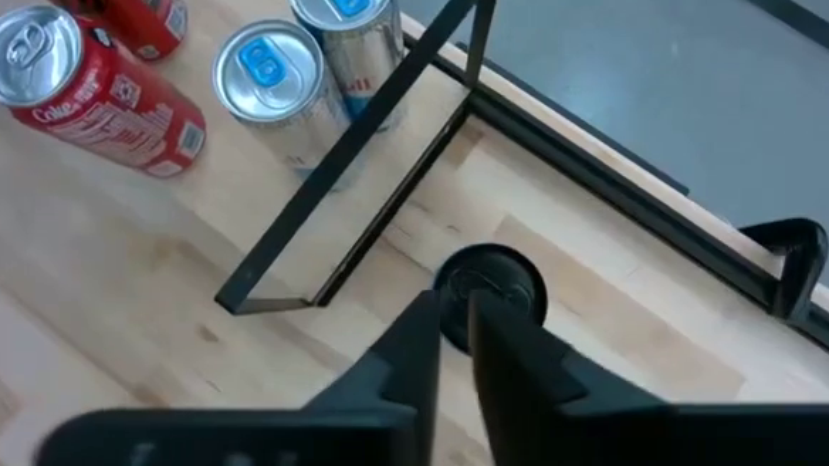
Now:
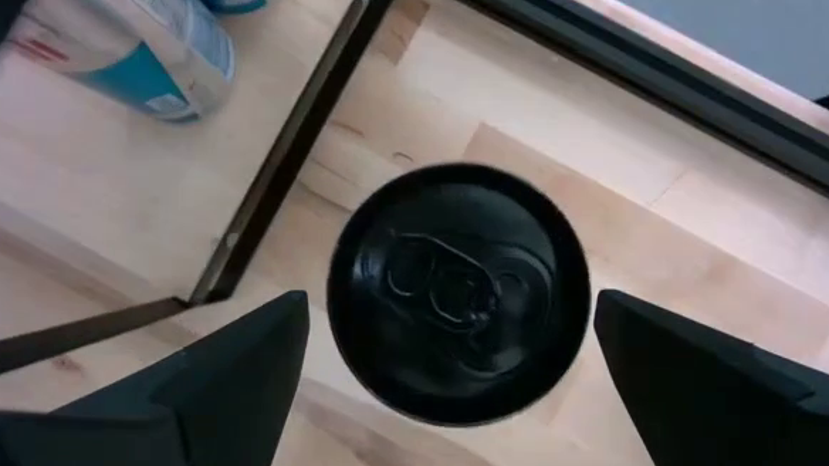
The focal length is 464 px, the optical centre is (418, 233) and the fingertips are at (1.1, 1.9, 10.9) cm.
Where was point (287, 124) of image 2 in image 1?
[388, 200]
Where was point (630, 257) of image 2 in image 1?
[599, 317]
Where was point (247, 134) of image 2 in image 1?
[367, 204]
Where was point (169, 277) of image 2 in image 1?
[300, 285]
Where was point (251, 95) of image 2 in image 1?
[372, 181]
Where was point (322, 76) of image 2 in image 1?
[412, 173]
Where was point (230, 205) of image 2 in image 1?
[347, 245]
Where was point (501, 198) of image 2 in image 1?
[517, 261]
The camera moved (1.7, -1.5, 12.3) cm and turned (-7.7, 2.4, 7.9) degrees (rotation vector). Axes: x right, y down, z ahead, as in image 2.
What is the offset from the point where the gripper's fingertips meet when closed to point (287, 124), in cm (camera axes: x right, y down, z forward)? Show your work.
Match in image 1: (388, 200)
Lens distortion: small
Corrected for the turn = (388, 200) rotated by (7.7, -2.4, -7.9) degrees = (359, 142)
Disparity in x = 359 - 287 = 72 px
Pixels from centre = 359 - 418 = -59 px
Depth = (focal length * move right - pixels from centre * move ahead) / disparity = (464 * 1.7 - (-59) * 12.3) / 72 = (788.8 - (-725.7)) / 72 = 1514.5 / 72 = 21.0 cm
Right of the camera = (x - centre x) * depth / focal length = (287 - 418) * 21.0 / 464 = -5.9 cm
Down from the camera = (y - centre y) * depth / focal length = (124 - 233) * 21.0 / 464 = -4.9 cm
From the fingertips = (right, down, depth) - fingertips = (-5.9, -4.9, 21.0) - (1.1, 1.9, 10.9) = (-7.0, -6.8, 10.1) cm
Is that point where the fingertips would close? no
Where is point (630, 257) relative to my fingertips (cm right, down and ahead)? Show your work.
Match in image 1: (599, 317)
Lens distortion: small
Corrected for the turn = (599, 317) rotated by (7.7, -2.4, -7.9) degrees = (580, 230)
Disparity in x = 580 - 630 = -50 px
Pixels from centre = 580 - 418 = 162 px
Depth = (focal length * move right - pixels from centre * move ahead) / disparity = (464 * 1.7 - 162 * 12.3) / (-50) = (788.8 - 1992.6) / (-50) = -1203.8 / (-50) = 24.1 cm
Right of the camera = (x - centre x) * depth / focal length = (630 - 418) * 24.1 / 464 = 11.0 cm
Down from the camera = (y - centre y) * depth / focal length = (257 - 233) * 24.1 / 464 = 1.2 cm
From the fingertips = (right, down, depth) - fingertips = (11.0, 1.2, 24.1) - (1.1, 1.9, 10.9) = (9.9, -0.7, 13.2) cm
Is that point where the fingertips would close? no
